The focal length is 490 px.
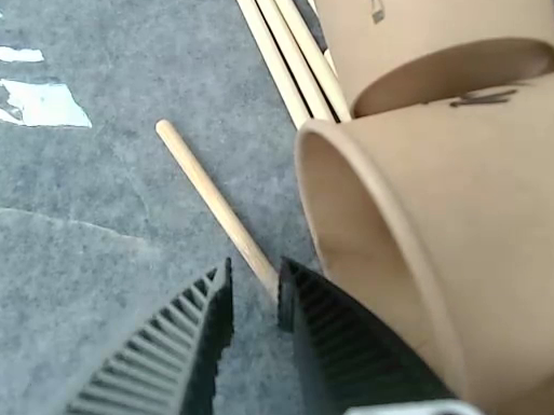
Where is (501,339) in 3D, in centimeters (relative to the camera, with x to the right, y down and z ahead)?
(3.4, 2.0, 7.5)

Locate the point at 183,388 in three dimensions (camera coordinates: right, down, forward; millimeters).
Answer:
(-15, 30, 81)

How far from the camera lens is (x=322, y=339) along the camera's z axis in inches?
3.40

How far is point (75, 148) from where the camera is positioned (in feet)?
0.530

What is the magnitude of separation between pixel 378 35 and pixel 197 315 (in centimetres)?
7.4

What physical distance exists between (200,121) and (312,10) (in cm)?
5.7

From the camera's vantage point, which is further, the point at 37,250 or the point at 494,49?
the point at 37,250

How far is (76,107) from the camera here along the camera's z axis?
0.542 feet

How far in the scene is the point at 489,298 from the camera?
0.246ft

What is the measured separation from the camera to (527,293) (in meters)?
0.076

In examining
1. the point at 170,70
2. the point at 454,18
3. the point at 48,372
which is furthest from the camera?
the point at 170,70

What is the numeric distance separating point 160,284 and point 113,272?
0.015 meters

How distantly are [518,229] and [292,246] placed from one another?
8.0 cm

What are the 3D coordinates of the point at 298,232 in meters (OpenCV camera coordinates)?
(0.007, 0.008, 0.152)

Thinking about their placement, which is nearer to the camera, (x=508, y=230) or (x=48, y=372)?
(x=508, y=230)

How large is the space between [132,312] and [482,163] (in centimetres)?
10.9

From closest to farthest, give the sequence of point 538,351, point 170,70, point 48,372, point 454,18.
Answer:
1. point 538,351
2. point 454,18
3. point 48,372
4. point 170,70

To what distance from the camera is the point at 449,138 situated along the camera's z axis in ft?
0.288

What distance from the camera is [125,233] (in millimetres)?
154

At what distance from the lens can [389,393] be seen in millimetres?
70

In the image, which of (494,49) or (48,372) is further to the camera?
(48,372)

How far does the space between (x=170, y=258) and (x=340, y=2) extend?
88 millimetres

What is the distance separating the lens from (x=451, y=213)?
0.080 m
